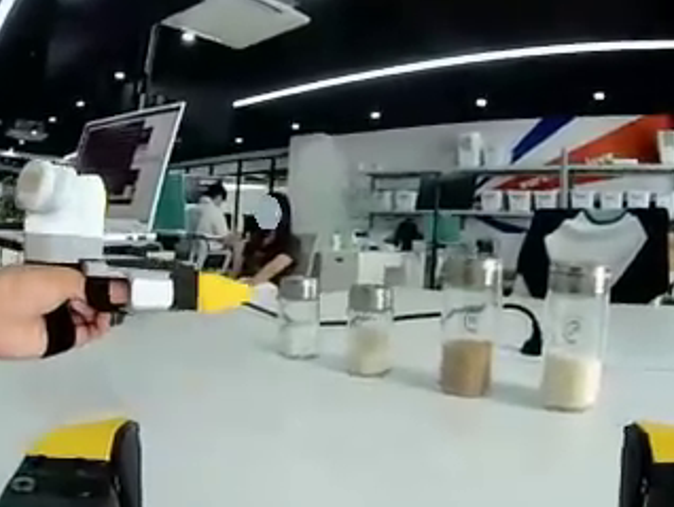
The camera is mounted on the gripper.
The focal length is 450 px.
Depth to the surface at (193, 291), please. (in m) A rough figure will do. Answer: Roughly 0.3 metres.
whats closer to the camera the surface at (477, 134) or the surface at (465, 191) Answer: The surface at (465, 191) is nearer the lens.
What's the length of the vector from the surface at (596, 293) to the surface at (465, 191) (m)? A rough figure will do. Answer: 3.7 metres or so.
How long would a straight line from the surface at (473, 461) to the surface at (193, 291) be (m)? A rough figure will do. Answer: Just about 0.2 metres.
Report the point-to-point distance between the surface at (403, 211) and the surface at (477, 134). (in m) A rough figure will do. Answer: I'd say 1.3 metres.
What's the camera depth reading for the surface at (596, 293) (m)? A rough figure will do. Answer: The camera is 0.3 metres from the surface at (596, 293).
